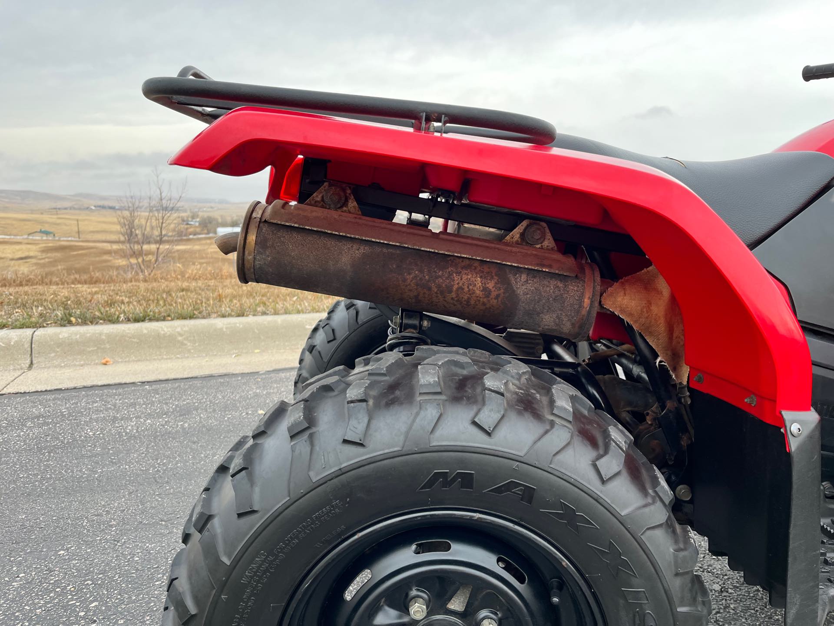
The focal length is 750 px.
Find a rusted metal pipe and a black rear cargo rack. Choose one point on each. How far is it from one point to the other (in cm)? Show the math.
Rusted metal pipe: at (417, 269), depth: about 90.4 cm
Black rear cargo rack: at (345, 105), depth: about 79.0 cm
Offset across the image: about 18.2 cm
Depth offset = 90.4 - 79.0 = 11.4 cm
Straight-line distance = sqrt(offset across the image^2 + depth offset^2) = sqrt(18.2^2 + 11.4^2) = 21.5 cm
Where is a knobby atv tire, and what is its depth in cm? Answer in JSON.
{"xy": [341, 339], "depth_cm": 153.2}
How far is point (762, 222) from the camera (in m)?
0.900
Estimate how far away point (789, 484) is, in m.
0.828
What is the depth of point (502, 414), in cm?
79.4
